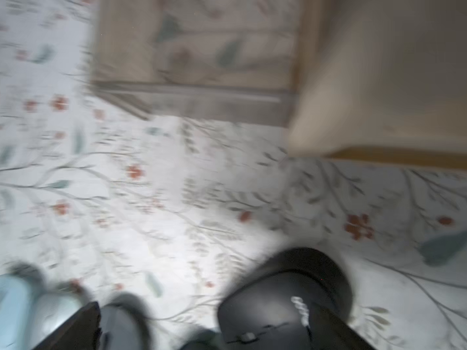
Distance the end effector must still advance to draw even with the black mouse @ column 264, row 311 (inches)? Answer: 1.5 in.
State the lateral offset of the black mouse @ column 264, row 311 with respect to the gripper tips. Give it in inches. Answer: Right: 1.5 in.
